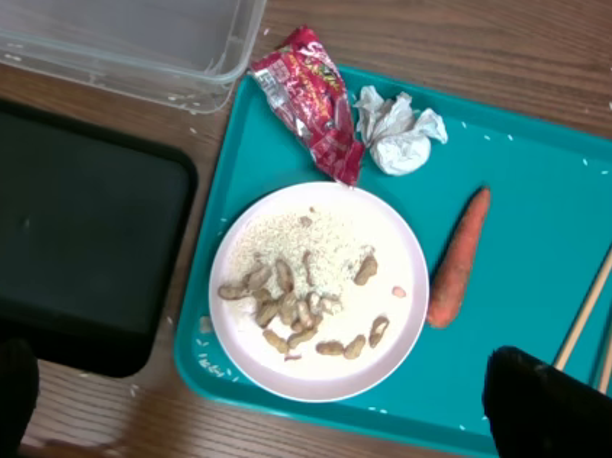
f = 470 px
**Question:** If a plate must go to the left of both the red wrapper and the carrot in the image, which one must it go beside, the carrot or the red wrapper?
**Answer:** the red wrapper

**Question:** If the carrot switched sides relative to the gripper, would it end up on the camera's left?
**Answer:** yes

**Question:** Which side of the image centre has room free of the black tray at [2, 206], left or right?
**Answer:** right

**Question:** Of the left or right border of the picture, which does the teal tray at [566, 177] sit nearer to?
**Answer:** right

**Question:** A scanner reads this picture one horizontal line at a time, beginning with the top line. Which of the red wrapper or the carrot does it reach first?
**Answer:** the red wrapper

**Question:** Does a band rising from the image's bottom edge touch the carrot before it touches the red wrapper?
**Answer:** yes

